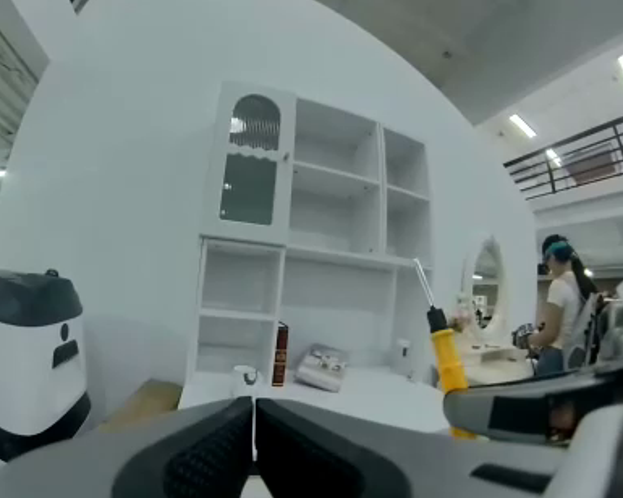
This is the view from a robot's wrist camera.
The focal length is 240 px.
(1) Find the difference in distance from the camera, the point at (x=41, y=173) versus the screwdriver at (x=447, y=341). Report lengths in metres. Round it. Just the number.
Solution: 0.56
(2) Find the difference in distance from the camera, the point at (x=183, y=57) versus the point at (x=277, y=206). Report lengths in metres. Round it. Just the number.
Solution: 0.23
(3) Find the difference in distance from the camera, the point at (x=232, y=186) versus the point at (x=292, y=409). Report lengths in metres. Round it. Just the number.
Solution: 0.72
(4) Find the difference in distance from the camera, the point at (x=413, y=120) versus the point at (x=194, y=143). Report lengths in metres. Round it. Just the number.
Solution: 0.55
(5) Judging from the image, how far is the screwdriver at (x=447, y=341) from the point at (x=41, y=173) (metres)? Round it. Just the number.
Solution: 1.58
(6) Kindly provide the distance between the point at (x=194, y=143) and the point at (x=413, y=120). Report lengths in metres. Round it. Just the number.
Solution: 1.40
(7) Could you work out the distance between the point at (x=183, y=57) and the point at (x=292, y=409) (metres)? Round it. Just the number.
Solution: 1.67
